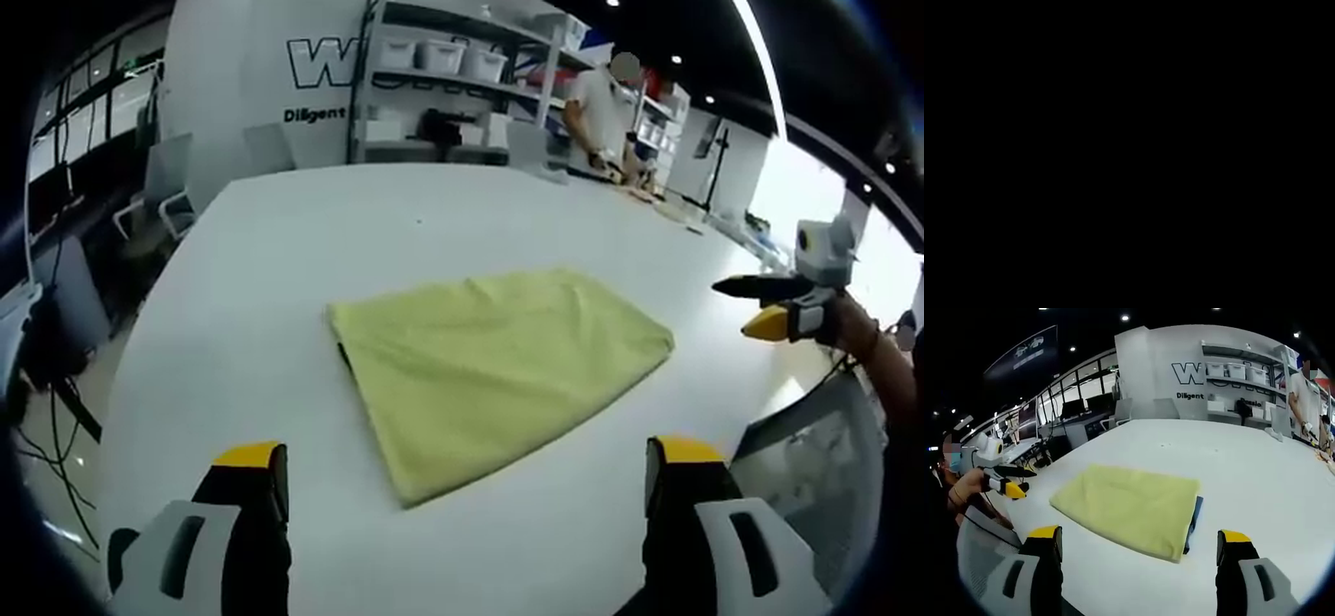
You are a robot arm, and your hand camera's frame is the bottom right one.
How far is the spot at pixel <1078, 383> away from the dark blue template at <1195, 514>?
185.5in

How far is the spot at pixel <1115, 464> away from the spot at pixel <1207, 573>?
16.7in

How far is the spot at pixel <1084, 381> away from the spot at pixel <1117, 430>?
146.4in

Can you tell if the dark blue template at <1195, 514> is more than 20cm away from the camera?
yes

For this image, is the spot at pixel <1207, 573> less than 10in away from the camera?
yes

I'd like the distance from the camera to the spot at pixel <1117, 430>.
36.0in

